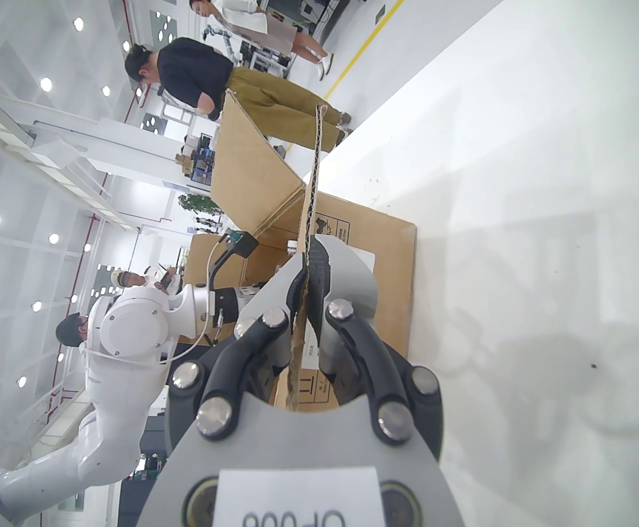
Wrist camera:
the point at <455, 128> distance from lens:
28 centimetres
the point at <57, 421> ↔ the point at <455, 128> distance:
750 centimetres
estimated depth of the point at <57, 421>:
433 centimetres
the point at <71, 389> camera depth:
526 centimetres
additional distance the point at <255, 25> beyond the point at <561, 364>:
192 centimetres
the point at <424, 359> depth:
26 centimetres
